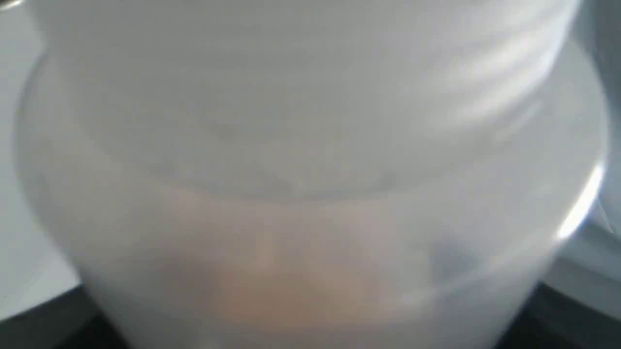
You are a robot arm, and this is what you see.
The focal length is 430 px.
please estimate depth for the point at (4, 123)
Use mm.
222 millimeters
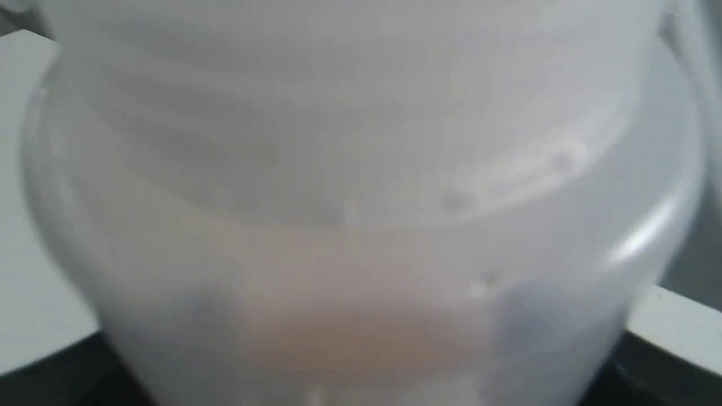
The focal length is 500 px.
please estimate depth for the point at (23, 344)
Use mm.
370 millimeters
